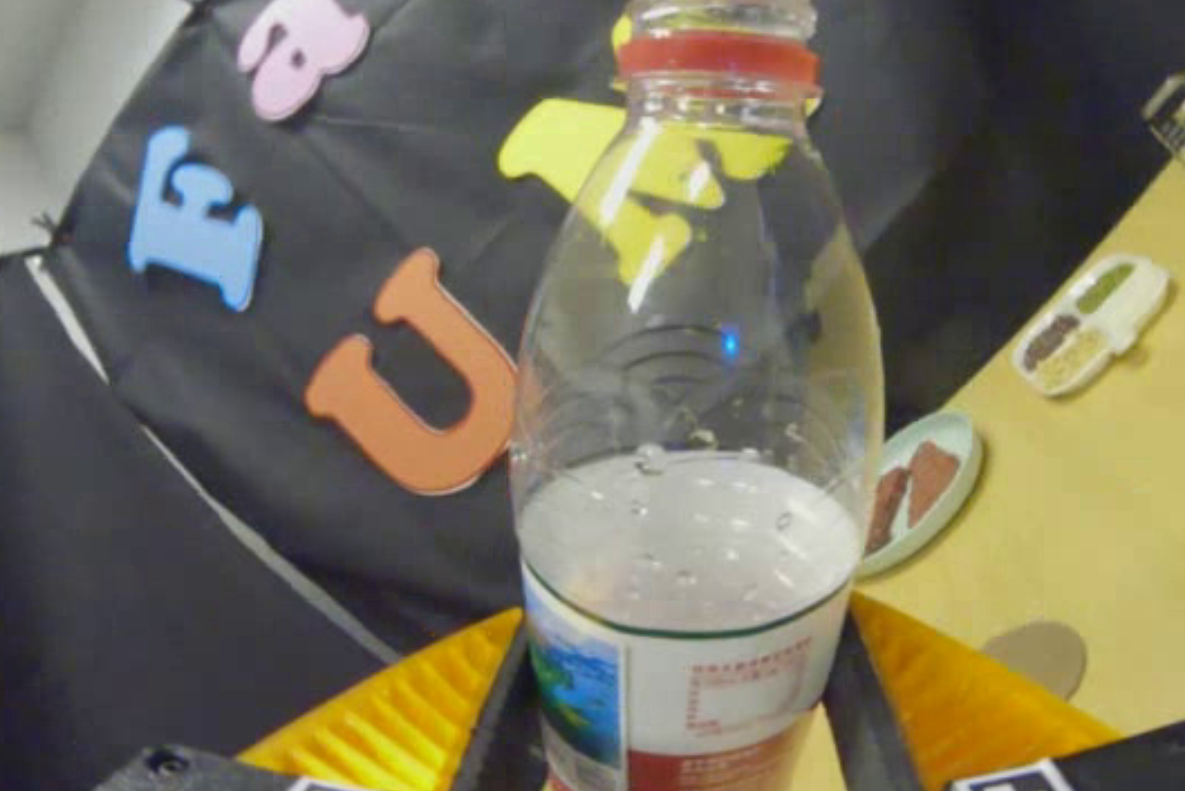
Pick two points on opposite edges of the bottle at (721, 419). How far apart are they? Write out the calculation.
Physical size: about 5.3 cm
Endpoints: (518, 400), (879, 434)
Size in pixels = sqrt((879 - 518)^2 + (434 - 400)^2) = 363 px
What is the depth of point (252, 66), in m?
1.001
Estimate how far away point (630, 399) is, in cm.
9.6
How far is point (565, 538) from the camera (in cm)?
10.1
